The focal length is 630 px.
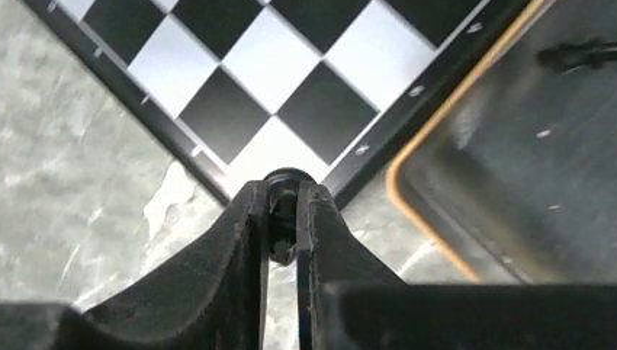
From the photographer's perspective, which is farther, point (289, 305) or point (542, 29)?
point (289, 305)

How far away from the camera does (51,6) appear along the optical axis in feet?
0.921

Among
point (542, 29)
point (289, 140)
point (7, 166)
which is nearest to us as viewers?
point (542, 29)

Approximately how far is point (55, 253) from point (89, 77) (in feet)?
0.306

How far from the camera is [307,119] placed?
0.256m

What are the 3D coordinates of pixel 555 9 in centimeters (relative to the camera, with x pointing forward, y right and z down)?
(23.3, 9.3, -6.3)

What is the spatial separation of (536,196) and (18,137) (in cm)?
25.0

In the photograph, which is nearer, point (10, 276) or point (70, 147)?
point (70, 147)

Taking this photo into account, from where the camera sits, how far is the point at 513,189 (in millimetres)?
251

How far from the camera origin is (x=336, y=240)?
0.108 m

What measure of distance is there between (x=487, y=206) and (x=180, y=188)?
139mm

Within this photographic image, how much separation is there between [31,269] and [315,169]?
173 mm

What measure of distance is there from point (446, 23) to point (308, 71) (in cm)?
5.7

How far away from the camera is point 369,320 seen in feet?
0.116

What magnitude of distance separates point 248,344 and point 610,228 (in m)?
0.180

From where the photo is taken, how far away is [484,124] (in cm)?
24.9

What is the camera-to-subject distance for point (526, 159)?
248 millimetres

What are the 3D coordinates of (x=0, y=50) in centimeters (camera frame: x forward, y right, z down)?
(31.4, -15.6, -6.3)

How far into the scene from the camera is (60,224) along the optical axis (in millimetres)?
322

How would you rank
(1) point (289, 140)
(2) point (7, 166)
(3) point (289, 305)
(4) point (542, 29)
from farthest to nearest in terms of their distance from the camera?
(2) point (7, 166) → (3) point (289, 305) → (1) point (289, 140) → (4) point (542, 29)

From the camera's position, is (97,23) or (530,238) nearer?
(530,238)

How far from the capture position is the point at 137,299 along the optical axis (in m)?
0.084

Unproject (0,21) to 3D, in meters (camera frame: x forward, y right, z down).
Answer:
(0.310, -0.155, -0.077)
